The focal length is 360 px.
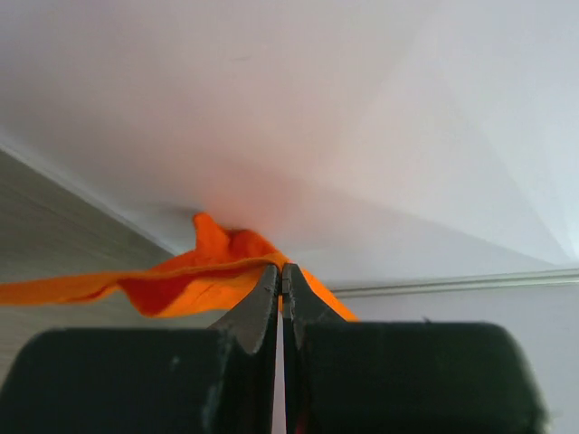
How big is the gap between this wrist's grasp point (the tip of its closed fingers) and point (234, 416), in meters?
0.108

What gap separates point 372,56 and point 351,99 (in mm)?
60

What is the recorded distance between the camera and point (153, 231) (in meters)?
0.748

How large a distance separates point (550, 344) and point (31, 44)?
1.114 meters

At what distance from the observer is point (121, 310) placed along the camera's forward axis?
2.161 feet

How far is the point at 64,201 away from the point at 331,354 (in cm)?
66.1

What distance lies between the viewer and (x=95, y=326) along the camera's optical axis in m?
0.602

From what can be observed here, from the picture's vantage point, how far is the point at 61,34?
34.9 centimetres

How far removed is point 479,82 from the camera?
1.247 ft

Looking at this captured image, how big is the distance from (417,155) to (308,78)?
0.202 meters

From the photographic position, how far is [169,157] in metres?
0.523

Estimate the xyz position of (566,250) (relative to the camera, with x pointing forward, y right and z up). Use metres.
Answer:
(0.761, 0.599, -0.067)

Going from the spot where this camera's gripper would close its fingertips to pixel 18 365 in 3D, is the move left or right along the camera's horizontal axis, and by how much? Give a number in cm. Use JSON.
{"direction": "left", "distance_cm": 2.2}

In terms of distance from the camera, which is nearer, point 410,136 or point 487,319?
point 410,136

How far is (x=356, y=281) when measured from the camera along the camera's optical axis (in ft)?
3.291

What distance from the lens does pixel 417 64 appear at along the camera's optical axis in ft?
1.193

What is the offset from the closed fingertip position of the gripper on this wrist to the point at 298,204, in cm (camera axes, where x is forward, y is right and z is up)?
(48.7, 1.7, 4.4)

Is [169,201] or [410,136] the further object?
[169,201]

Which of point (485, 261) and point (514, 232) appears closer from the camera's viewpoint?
point (514, 232)

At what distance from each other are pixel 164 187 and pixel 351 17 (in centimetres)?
40.5

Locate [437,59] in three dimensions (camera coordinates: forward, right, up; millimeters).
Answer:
(357, 149, 162)

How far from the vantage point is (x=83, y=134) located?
48.1 cm

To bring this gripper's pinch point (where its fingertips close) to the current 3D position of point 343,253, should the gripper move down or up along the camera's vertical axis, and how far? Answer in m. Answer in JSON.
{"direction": "down", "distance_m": 0.062}

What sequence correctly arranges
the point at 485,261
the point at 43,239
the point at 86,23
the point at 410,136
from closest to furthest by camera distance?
the point at 86,23, the point at 410,136, the point at 43,239, the point at 485,261

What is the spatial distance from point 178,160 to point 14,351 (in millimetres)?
342

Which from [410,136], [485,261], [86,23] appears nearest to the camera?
[86,23]

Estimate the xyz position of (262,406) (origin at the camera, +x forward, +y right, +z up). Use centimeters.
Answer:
(6.7, -0.5, -3.5)
